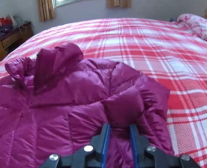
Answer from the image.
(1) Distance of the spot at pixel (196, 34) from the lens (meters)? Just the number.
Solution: 0.501
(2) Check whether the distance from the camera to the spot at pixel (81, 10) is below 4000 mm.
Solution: yes
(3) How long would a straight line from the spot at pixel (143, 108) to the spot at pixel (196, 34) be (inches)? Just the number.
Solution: 30.0
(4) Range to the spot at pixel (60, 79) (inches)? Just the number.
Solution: 7.3
